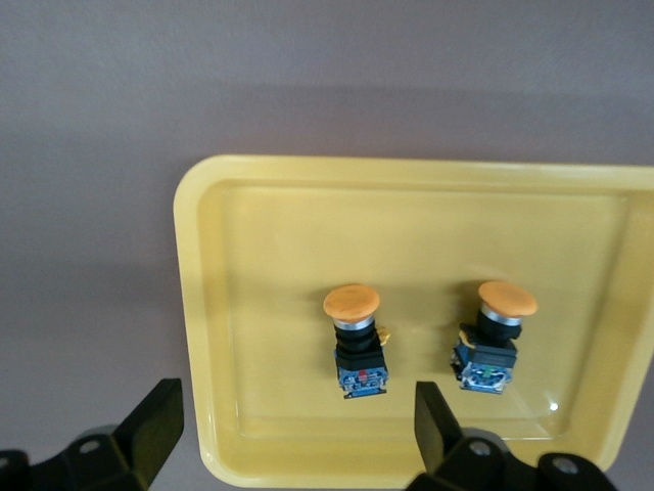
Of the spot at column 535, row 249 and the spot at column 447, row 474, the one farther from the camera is the spot at column 535, row 249.
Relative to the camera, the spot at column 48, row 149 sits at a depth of 25.9 cm.
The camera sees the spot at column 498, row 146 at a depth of 26.4 cm.
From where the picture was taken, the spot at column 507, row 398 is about 33.2 cm away.
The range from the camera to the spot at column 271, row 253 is 28.5 cm.
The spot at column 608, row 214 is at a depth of 28.0 cm.
